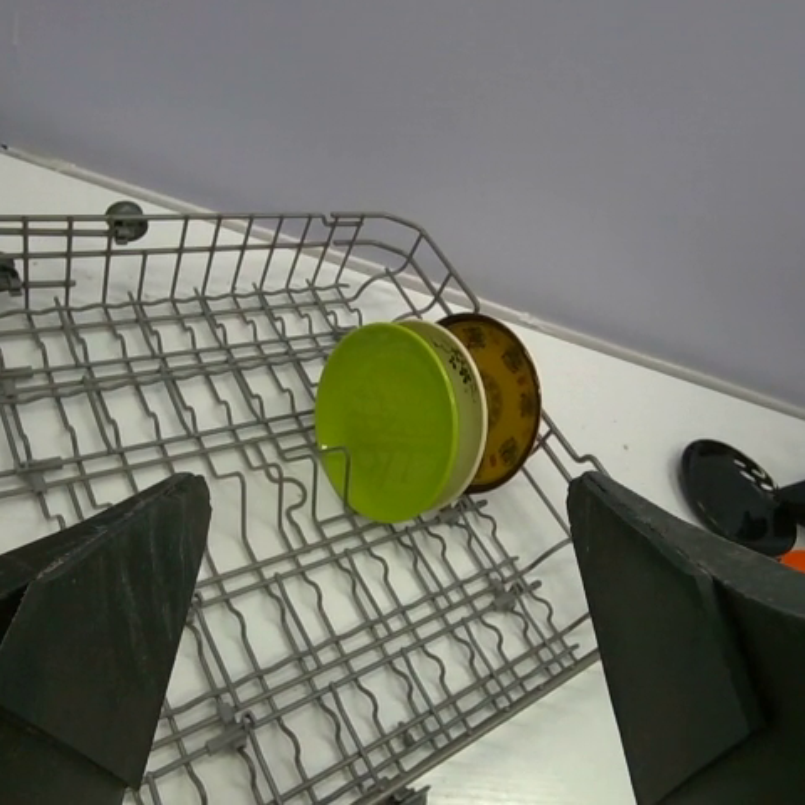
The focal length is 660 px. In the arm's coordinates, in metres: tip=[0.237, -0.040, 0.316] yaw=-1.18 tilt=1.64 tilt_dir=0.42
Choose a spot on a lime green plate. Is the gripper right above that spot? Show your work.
Lime green plate: at (384, 398)
Spot straight below the gripper: (194, 798)
Offset right in the picture ≈ 0.072 m
Offset up in the picture ≈ 0.251 m
Picture right, in the arm's axes = (cos(yaw), sin(yaw)) = (cos(-1.18), sin(-1.18)) = (0.381, -0.925)
Picture up, in the arm's axes = (-sin(yaw), cos(yaw)) = (0.925, 0.381)
Move = offset right × picture right + offset up × picture up = 0.072 × (0.381, -0.925) + 0.251 × (0.925, 0.381) = (0.260, 0.029) m
Goal = tip + move = (0.237, -0.040) + (0.260, 0.029) = (0.497, -0.011) m
Distance to move = √(0.260² + 0.029²) = 0.262 m
Lined up (within 0.02 m)? 0.262 ≥ 0.02, so no
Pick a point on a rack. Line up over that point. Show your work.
Rack: at (124, 347)
Spot straight below the gripper: (194, 798)
Offset right in the picture ≈ -0.124 m
Offset up in the picture ≈ 0.310 m
Picture right, in the arm's axes = (cos(yaw), sin(yaw)) = (cos(-1.18), sin(-1.18)) = (0.381, -0.925)
Picture up, in the arm's axes = (-sin(yaw), cos(yaw)) = (0.925, 0.381)
Move = offset right × picture right + offset up × picture up = -0.124 × (0.381, -0.925) + 0.310 × (0.925, 0.381) = (0.240, 0.233) m
Goal = tip + move = (0.237, -0.040) + (0.240, 0.233) = (0.477, 0.193) m
Distance to move = √(0.240² + 0.233²) = 0.334 m
Lined up to begin with (within 0.02 m)? 0.334 ≥ 0.02, so no
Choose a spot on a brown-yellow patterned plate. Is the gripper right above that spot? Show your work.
Brown-yellow patterned plate: at (503, 361)
Spot straight below the gripper: (194, 798)
Offset right in the picture ≈ 0.162 m
Offset up in the picture ≈ 0.301 m
Picture right, in the arm's axes = (cos(yaw), sin(yaw)) = (cos(-1.18), sin(-1.18)) = (0.381, -0.925)
Picture up, in the arm's axes = (-sin(yaw), cos(yaw)) = (0.925, 0.381)
Move = offset right × picture right + offset up × picture up = 0.162 × (0.381, -0.925) + 0.301 × (0.925, 0.381) = (0.340, -0.035) m
Goal = tip + move = (0.237, -0.040) + (0.340, -0.035) = (0.577, -0.075) m
Distance to move = √(0.340² + (-0.035)²) = 0.342 m
Lined up (within 0.02 m)? 0.342 ≥ 0.02, so no
